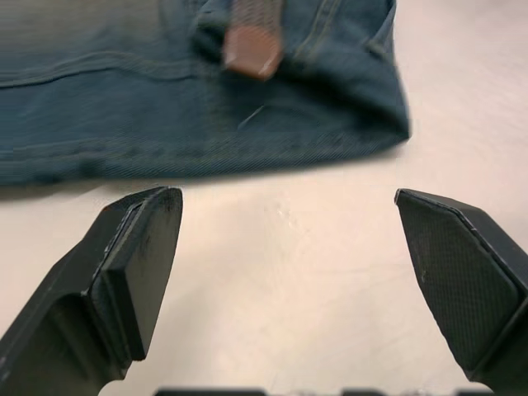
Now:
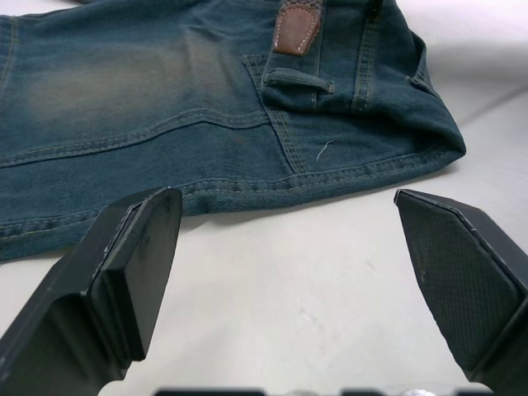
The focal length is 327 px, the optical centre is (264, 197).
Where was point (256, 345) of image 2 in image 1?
[234, 267]
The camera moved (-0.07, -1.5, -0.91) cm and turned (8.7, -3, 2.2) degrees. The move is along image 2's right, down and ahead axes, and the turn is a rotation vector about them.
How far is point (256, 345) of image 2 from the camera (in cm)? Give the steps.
In image 1: (234, 267)
Lens distortion: small
With the camera's turn undone = (234, 267) rotated by (-8.7, 3, -2.2) degrees = (254, 322)
Disparity in y = 322 - 345 = -23 px
Pixels from centre = 322 - 197 = 125 px
Depth = (focal length * move down - pixels from centre * move ahead) / disparity = (327 * (-1.5) - 125 * (-0.91)) / (-23) = (-490.5 - (-113.75)) / (-23) = -376.75 / (-23) = 16.4 cm
